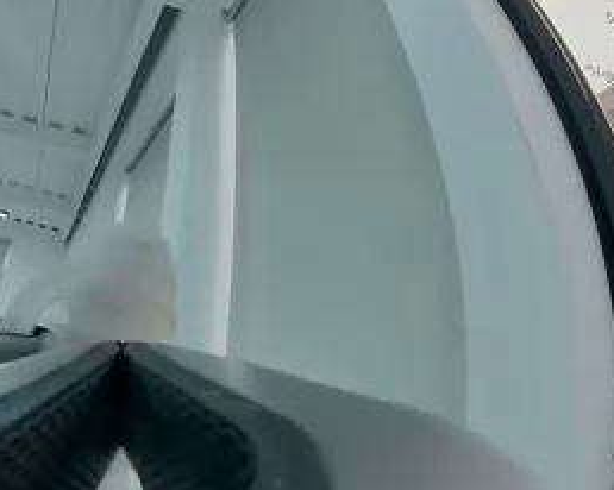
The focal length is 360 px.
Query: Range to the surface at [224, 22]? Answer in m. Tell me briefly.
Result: Depth: 1.3 m.
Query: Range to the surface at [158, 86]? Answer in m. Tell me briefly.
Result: Depth: 1.9 m.
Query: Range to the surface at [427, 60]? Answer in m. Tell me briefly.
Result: Depth: 0.4 m.
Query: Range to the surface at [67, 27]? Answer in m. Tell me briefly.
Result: Depth: 1.5 m.
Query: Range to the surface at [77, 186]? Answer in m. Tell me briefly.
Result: Depth: 3.2 m.
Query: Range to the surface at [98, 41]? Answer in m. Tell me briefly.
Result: Depth: 1.7 m.
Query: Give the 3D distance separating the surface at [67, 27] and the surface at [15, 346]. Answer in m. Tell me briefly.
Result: Estimated: 2.2 m.
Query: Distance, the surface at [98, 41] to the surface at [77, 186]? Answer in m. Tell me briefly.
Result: Straight line: 2.1 m.
